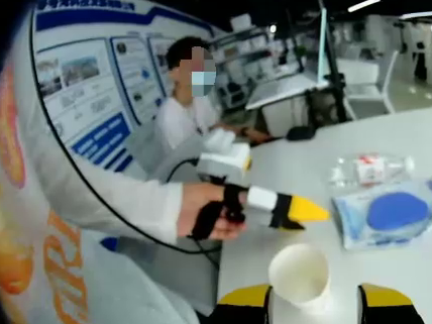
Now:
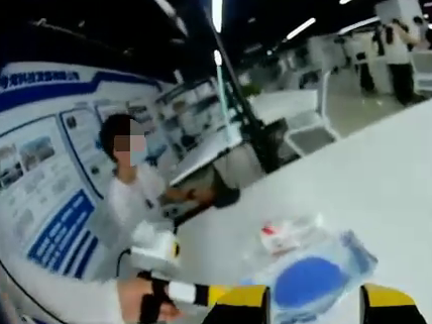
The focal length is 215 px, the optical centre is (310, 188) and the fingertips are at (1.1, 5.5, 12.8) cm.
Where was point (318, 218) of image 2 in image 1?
[409, 161]
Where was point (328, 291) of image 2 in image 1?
[417, 221]
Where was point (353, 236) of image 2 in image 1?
out of view
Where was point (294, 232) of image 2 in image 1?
[387, 167]
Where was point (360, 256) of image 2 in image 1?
out of view
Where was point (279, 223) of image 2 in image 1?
[374, 156]
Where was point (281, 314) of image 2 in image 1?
[374, 234]
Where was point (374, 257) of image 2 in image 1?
out of view
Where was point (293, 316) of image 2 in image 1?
[386, 237]
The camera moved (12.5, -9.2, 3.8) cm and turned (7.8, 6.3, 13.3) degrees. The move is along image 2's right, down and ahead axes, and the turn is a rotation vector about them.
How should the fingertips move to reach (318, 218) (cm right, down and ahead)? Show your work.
In image 1: (409, 161)
Lens distortion: too large to triangulate
Estimated depth ≈ 37.3 cm
Right of the camera = (x - centre x) * depth / focal length = (318 - 310) * 37.3 / 215 = 1.4 cm
Down from the camera = (y - centre y) * depth / focal length = (218 - 188) * 37.3 / 215 = 5.2 cm
From the fingertips = (right, down, depth) - fingertips = (1.4, 5.2, 37.3) - (1.1, 5.5, 12.8) = (0.3, -0.3, 24.5) cm
Would the fingertips close on that exact spot? no
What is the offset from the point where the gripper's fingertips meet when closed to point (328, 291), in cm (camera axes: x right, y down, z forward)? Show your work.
In image 1: (417, 221)
Lens distortion: too large to triangulate
Estimated depth ≈ 28.3 cm
Right of the camera ≈ 2.6 cm
Down from the camera ≈ 14.8 cm
From the fingertips = (right, down, depth) - fingertips = (2.6, 14.8, 28.3) - (1.1, 5.5, 12.8) = (1.5, 9.3, 15.5) cm
Would the fingertips close on that exact spot? no
